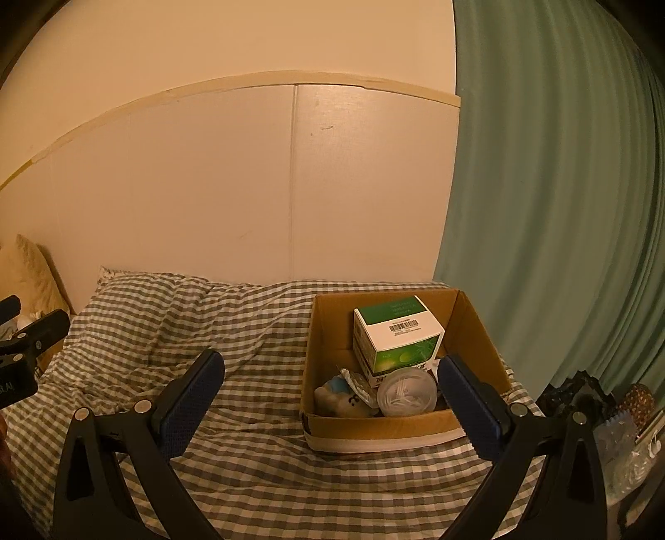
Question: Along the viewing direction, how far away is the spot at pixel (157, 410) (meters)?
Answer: Approximately 0.058 m.

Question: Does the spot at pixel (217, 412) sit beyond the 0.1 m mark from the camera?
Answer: Yes.

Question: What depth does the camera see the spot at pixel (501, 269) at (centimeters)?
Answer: Approximately 61.5 cm.

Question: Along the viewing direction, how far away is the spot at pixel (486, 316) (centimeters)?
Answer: Approximately 69.6 cm.

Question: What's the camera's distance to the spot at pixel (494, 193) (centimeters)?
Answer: Approximately 50.6 cm.

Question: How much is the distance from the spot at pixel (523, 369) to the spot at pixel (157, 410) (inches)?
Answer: Approximately 45.9 in.

